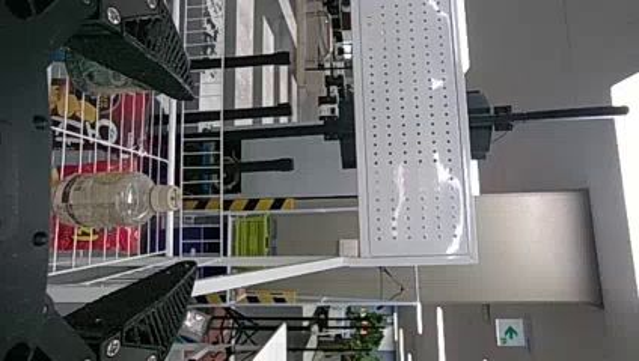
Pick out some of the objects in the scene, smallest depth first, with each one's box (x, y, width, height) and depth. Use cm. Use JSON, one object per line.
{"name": "clear plastic bottle", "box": [53, 173, 128, 56], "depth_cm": 35.3}
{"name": "white perforated metal panel", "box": [354, 0, 122, 263], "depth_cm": 55.9}
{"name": "yellow-green plastic crate", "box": [234, 215, 36, 42], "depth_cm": 191.1}
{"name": "green exit sign", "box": [496, 319, 30, 28], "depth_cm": 277.3}

